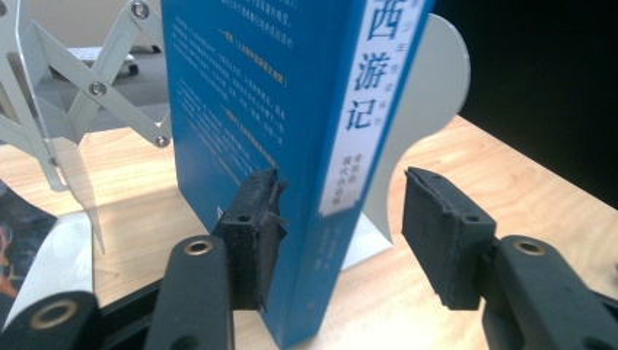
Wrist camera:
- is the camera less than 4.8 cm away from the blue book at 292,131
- No
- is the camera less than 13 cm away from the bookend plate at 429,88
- No
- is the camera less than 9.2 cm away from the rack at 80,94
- No
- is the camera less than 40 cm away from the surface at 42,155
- Yes
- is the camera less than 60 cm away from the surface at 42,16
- No
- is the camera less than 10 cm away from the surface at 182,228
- No
